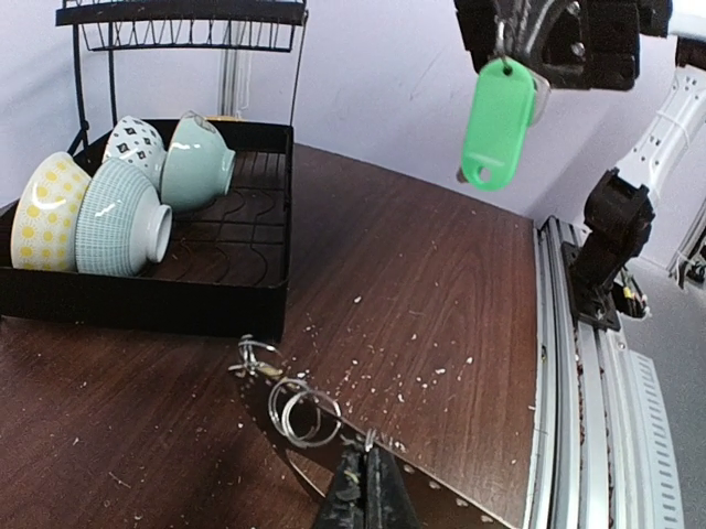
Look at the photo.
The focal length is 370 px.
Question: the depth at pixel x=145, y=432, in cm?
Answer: Approx. 19.8 cm

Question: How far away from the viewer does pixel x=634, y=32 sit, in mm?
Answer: Approx. 124 mm

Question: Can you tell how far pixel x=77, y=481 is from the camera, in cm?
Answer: Approx. 15.6 cm

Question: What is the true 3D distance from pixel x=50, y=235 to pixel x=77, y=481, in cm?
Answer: Approx. 17.9 cm

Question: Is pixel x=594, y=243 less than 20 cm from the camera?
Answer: No

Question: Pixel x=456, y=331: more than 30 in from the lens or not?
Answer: No

